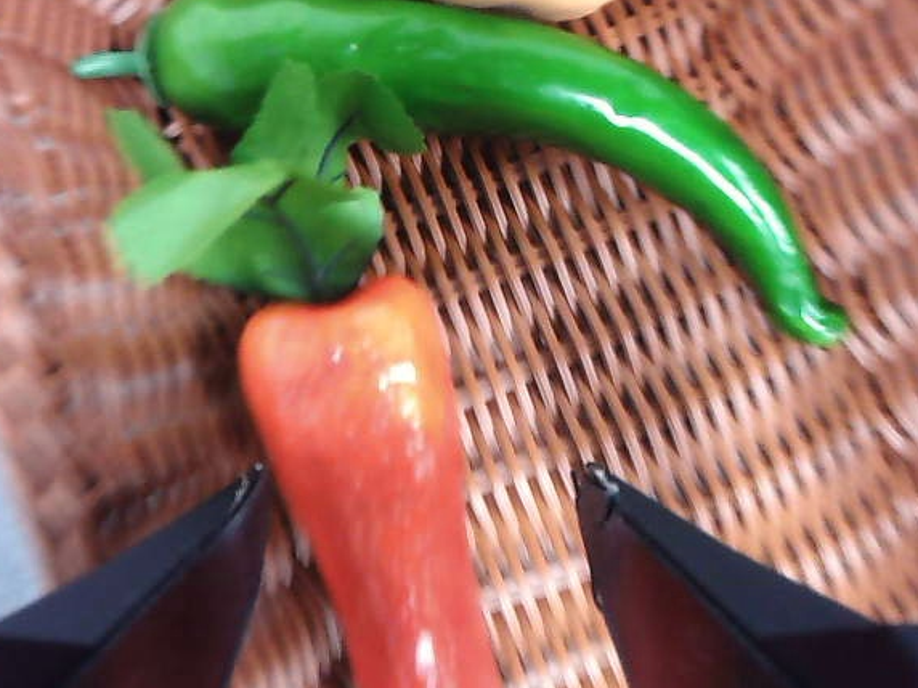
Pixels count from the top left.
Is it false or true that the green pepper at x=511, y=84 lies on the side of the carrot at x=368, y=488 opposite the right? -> false
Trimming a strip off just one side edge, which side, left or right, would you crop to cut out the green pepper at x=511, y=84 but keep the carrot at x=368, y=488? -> right
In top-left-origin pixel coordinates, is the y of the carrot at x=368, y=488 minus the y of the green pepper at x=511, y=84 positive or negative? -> positive
